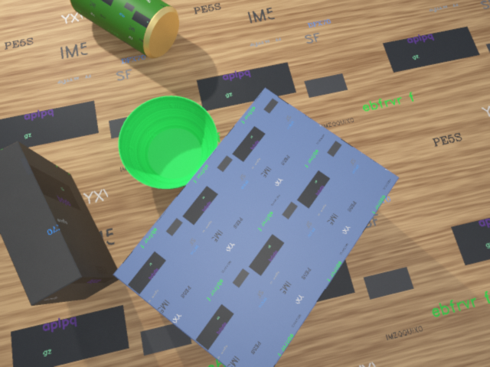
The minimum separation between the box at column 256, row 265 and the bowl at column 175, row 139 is 0.7 centimetres.
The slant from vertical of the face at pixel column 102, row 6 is 49 degrees.
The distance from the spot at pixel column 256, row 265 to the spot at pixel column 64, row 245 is 16.3 centimetres.
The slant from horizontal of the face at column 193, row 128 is 52 degrees.
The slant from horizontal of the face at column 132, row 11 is 18 degrees.
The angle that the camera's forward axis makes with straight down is 15 degrees.
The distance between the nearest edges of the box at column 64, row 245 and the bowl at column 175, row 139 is 6.4 centimetres.
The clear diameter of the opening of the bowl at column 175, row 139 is 10.6 centimetres.
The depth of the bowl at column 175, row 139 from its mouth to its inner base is 4.0 centimetres.
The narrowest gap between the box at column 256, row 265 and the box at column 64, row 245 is 2.1 centimetres.
